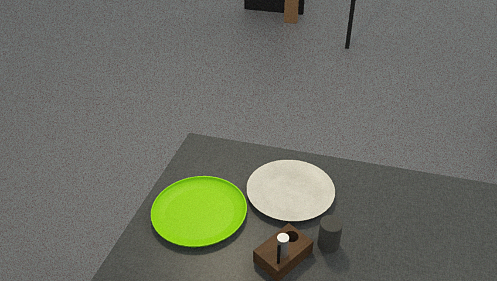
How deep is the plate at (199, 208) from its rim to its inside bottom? about 15 mm
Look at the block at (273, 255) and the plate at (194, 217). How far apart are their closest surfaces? about 78 mm
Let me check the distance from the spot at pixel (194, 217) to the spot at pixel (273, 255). about 233 mm
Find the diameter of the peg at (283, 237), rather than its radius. about 24 mm
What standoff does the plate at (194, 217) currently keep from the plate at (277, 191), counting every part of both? about 8 mm
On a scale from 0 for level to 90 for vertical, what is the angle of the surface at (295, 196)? about 0°
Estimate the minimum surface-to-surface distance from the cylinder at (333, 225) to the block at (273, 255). about 19 mm
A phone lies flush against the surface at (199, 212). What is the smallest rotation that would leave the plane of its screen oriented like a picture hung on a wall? about 90°
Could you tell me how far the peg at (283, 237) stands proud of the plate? about 51 mm
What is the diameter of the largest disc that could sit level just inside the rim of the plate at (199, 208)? about 224 mm
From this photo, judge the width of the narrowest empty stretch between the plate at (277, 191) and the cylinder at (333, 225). about 45 mm
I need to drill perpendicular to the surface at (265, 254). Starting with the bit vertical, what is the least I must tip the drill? about 0°
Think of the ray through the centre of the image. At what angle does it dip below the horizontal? about 38°
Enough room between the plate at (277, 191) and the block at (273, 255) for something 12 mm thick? yes
